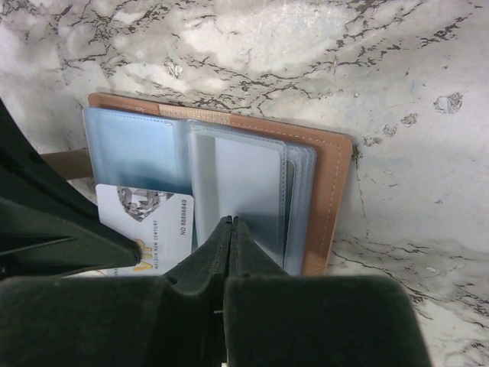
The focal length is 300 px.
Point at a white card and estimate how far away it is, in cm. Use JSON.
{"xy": [144, 217], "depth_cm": 17.1}
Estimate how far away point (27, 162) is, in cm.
16.6
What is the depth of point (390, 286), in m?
0.033
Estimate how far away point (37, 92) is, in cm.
22.4
